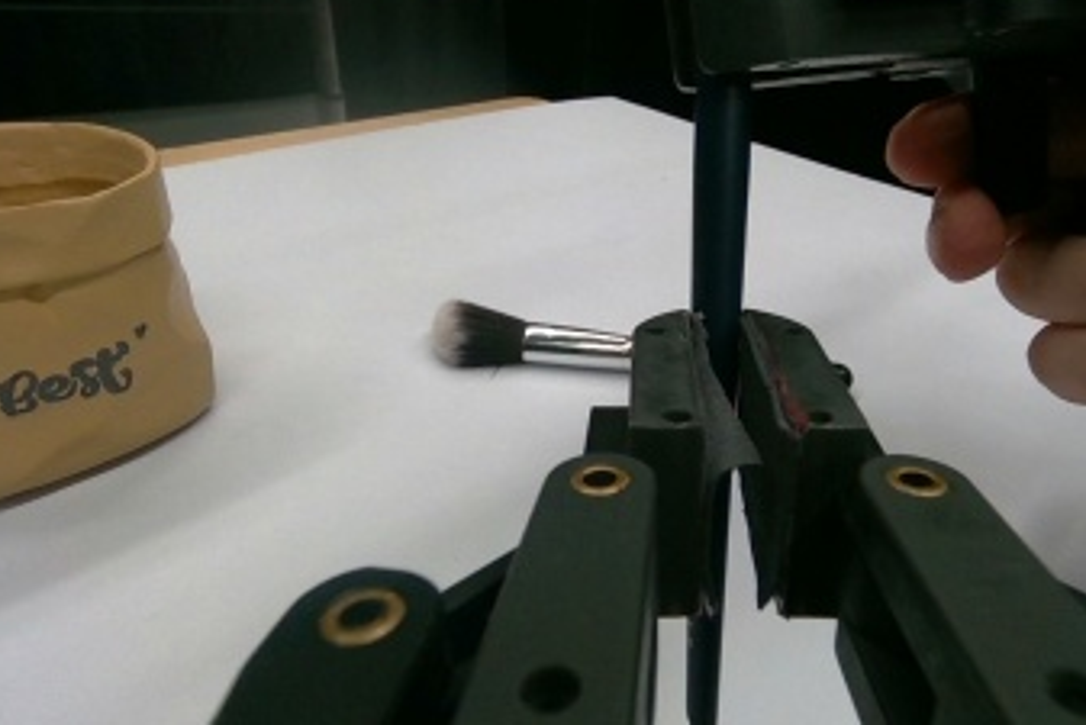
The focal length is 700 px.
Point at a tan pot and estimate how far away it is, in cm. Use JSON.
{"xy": [85, 336], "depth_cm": 17.2}
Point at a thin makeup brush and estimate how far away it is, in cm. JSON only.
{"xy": [478, 336], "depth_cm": 24.6}
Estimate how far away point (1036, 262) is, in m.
0.147
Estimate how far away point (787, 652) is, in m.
0.165
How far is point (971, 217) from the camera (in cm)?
13.2
